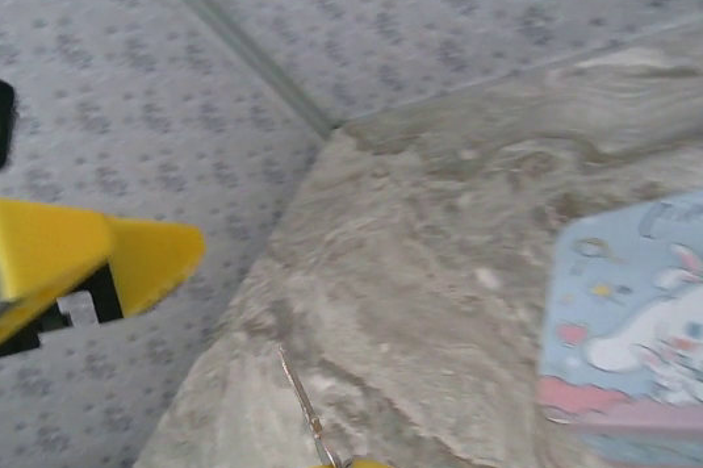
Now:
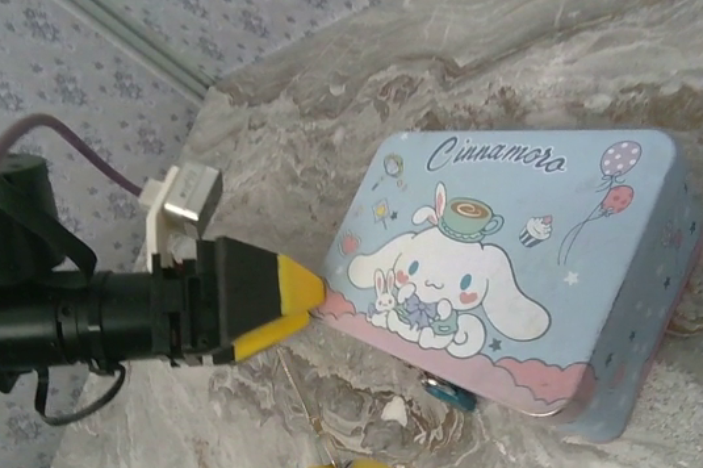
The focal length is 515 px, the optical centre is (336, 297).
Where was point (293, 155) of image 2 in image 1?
[414, 210]
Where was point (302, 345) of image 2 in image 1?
[405, 400]
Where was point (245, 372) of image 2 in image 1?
[341, 414]
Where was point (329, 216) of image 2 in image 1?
[448, 277]
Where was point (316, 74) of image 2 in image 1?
[446, 134]
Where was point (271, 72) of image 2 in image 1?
[400, 125]
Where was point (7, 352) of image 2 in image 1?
moved
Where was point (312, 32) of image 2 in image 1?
[446, 91]
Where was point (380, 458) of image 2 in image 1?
out of view
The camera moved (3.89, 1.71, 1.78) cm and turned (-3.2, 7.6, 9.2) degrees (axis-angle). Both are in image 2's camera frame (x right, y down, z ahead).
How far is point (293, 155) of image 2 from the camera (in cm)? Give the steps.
In image 1: (414, 210)
Lens distortion: small
With the camera's turn undone = (414, 210) rotated by (3.2, -7.6, -9.2) degrees = (329, 175)
Shift in x = 329 − 293 = 36 px
Pixels from centre = 329 − 336 = -7 px
Depth = (focal length × move right − pixels from centre × move ahead) / shift = (515 × 3.89 − (-7) × 1.78) / 36 = (2003.35 − (-12.46)) / 36 = 2015.81 / 36 = 56.0 cm
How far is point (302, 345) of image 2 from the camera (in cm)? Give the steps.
In image 1: (405, 400)
Lens distortion: small
With the camera's turn undone = (405, 400) rotated by (3.2, -7.6, -9.2) degrees = (349, 363)
Shift in x = 349 − 302 = 47 px
Pixels from centre = 349 − 336 = 13 px
Depth = (focal length × move right − pixels from centre × move ahead) / shift = (515 × 3.89 − 13 × 1.78) / 47 = (2003.35 − 23.14) / 47 = 1980.21 / 47 = 42.1 cm
